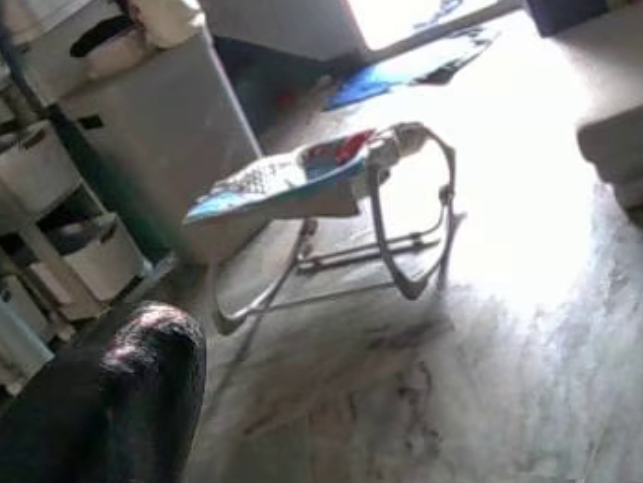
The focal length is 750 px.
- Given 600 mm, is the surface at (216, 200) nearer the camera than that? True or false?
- False.
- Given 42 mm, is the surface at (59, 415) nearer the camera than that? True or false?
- False.
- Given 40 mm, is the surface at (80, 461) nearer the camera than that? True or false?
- False.
